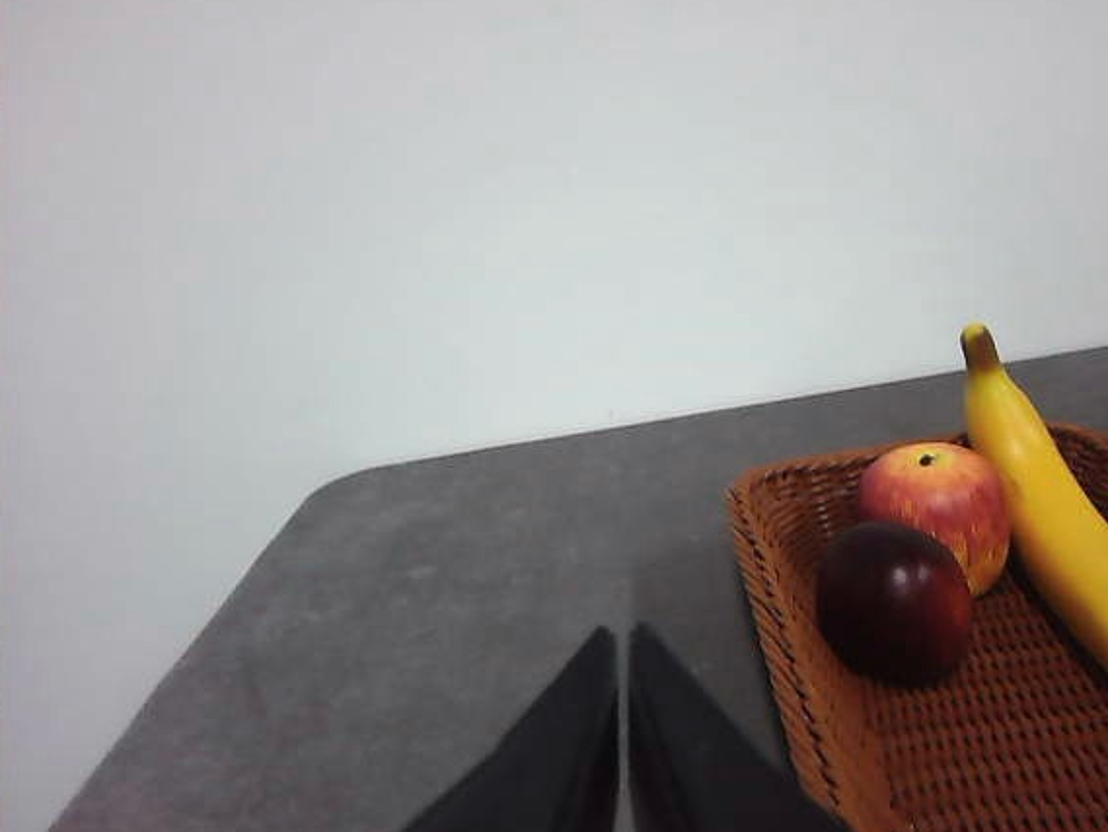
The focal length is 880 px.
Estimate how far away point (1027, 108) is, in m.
0.675
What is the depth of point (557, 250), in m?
0.699
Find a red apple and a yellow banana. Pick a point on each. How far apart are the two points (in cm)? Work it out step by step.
Red apple: pixel (935, 511), depth ≈ 39.7 cm
Yellow banana: pixel (1075, 527), depth ≈ 38.6 cm
Difference in the image plane ≈ 5.7 cm
Depth difference = 39.7 - 38.6 = 1.1 cm
Distance = sqrt(difference in the image plane^2 + depth difference^2) = sqrt(5.7^2 + 1.1^2) = 5.8 cm
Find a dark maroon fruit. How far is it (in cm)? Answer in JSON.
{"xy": [896, 599], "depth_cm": 35.4}
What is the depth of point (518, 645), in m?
0.470
